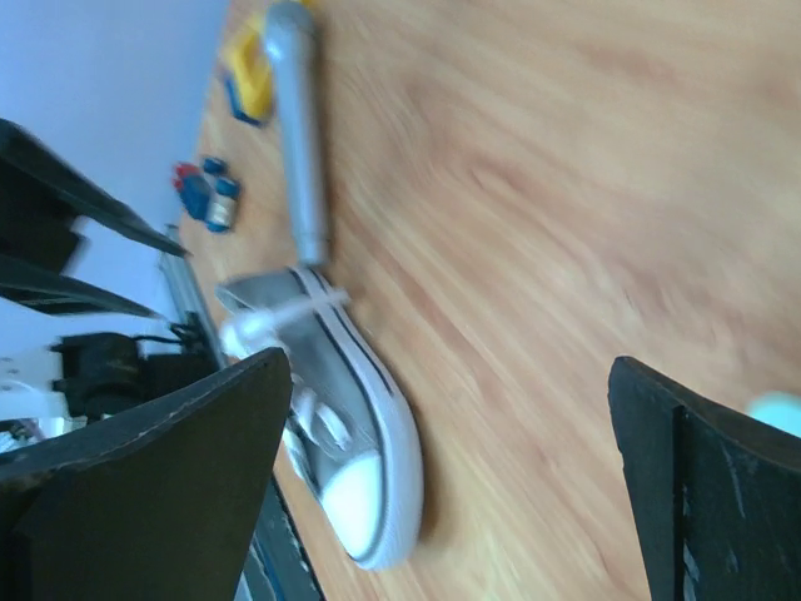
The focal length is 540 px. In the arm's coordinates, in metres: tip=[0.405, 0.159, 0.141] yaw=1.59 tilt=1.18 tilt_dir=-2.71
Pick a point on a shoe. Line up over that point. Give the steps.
Shoe: at (351, 437)
Going straight down, the gripper lands at: (656, 362)
Offset right in the picture ≈ -0.195 m
Offset up in the picture ≈ -0.045 m
Picture right, in the arm's axes = (cos(yaw), sin(yaw)) = (cos(1.59), sin(1.59)) = (-0.019, 1.000)
Picture up, in the arm's axes = (-sin(yaw), cos(yaw)) = (-1.000, -0.019)
Move = offset right × picture right + offset up × picture up = -0.195 × (-0.019, 1.000) + (-0.045) × (-1.000, -0.019) = (0.049, -0.194) m
Target = tip + move = (0.405, 0.159) + (0.049, -0.194) = (0.454, -0.035) m
Distance to move = √(0.049² + (-0.194)²) = 0.200 m
Lined up before the move (within 0.02 m)? 0.200 ≥ 0.02, so no
